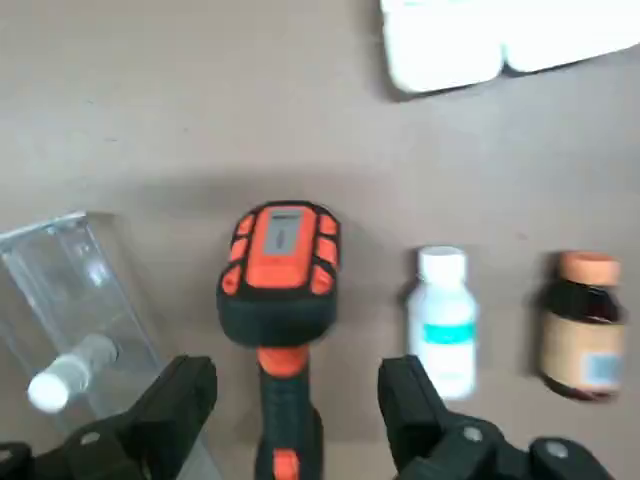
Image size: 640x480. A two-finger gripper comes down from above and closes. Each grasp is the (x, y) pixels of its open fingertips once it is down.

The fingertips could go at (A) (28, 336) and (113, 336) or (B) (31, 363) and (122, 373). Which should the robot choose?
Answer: B

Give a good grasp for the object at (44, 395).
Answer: [[52, 344], [102, 393]]

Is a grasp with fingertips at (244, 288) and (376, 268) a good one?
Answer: No

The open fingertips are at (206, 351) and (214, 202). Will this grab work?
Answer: No

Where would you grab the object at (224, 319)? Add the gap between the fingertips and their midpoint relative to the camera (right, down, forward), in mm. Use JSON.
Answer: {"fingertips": [[206, 276], [355, 268]], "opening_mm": 85, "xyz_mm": [-24, 16, 218]}

